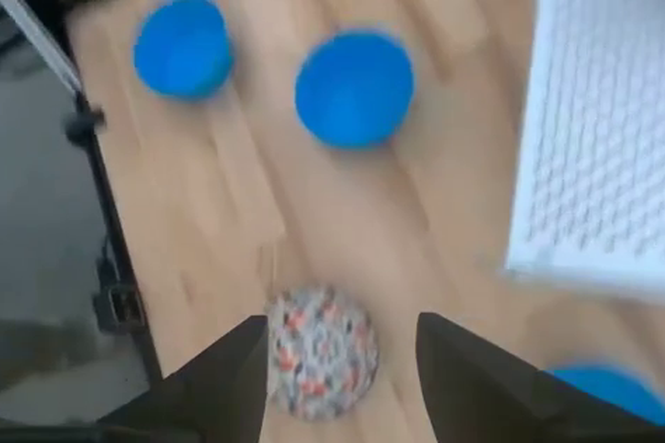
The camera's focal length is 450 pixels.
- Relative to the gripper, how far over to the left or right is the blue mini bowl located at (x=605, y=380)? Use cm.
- right: 23.5 centimeters
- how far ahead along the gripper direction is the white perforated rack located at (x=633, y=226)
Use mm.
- around 177 millimeters
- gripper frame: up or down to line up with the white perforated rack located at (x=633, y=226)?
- down
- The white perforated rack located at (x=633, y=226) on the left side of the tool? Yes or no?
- no
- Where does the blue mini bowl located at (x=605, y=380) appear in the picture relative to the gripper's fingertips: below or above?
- below
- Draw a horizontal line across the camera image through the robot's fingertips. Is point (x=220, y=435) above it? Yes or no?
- no
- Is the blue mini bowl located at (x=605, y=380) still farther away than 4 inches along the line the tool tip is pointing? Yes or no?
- yes
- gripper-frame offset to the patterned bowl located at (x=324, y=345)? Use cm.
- right: 0.8 centimeters; down: 16.1 centimeters; forward: 25.4 centimeters
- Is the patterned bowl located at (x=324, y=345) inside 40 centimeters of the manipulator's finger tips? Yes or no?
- yes
